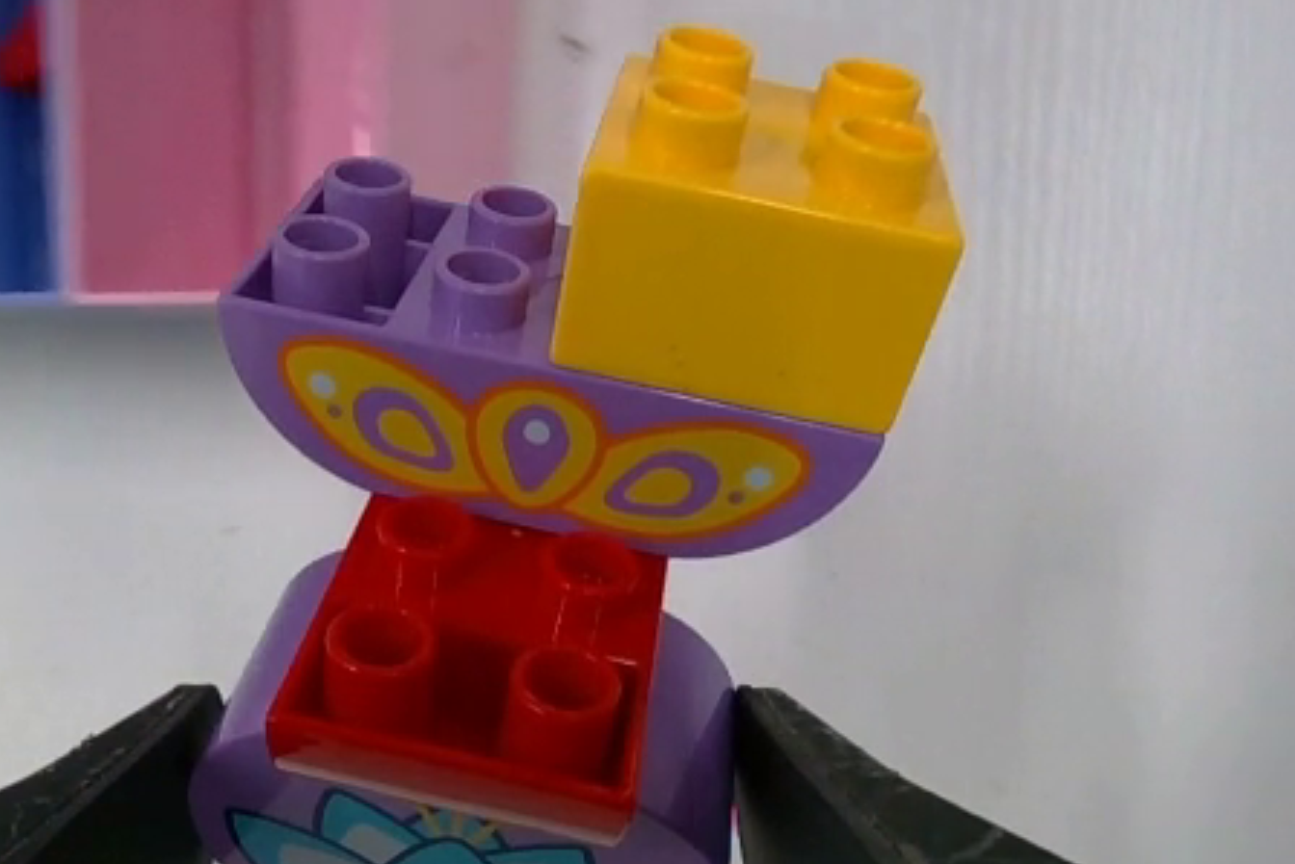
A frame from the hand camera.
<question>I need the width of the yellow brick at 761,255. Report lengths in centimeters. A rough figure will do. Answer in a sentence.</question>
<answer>The span of the yellow brick at 761,255 from edge to edge is 3 centimeters.</answer>
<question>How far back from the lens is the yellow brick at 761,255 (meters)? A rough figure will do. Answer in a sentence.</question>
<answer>The yellow brick at 761,255 sits 0.09 meters from the camera.</answer>
